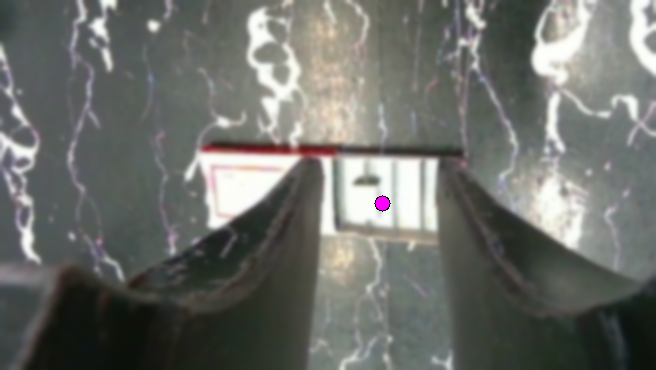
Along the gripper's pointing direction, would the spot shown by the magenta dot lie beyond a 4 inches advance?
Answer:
No.
